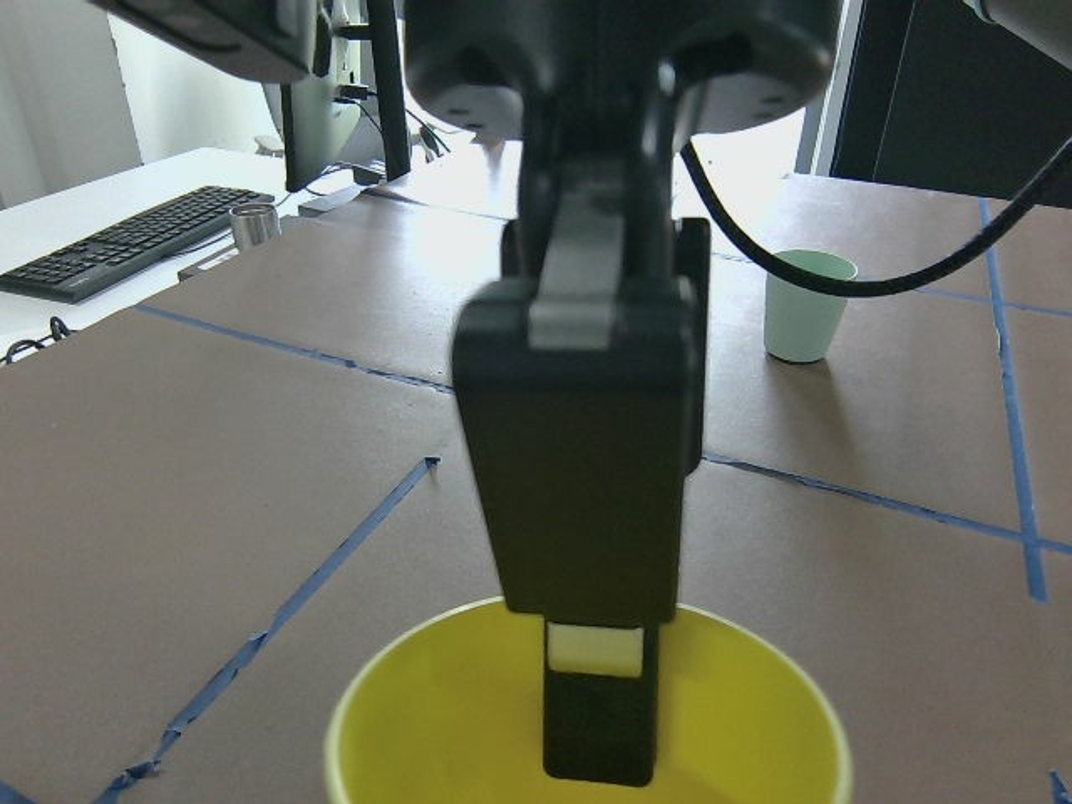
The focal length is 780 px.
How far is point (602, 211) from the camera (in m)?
0.125
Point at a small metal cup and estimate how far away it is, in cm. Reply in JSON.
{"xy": [255, 221], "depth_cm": 94.8}
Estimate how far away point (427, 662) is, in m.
0.178
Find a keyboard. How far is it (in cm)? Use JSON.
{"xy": [76, 272], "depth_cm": 102.3}
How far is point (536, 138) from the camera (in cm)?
13.4
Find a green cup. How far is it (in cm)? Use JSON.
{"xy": [801, 319], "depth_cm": 66.8}
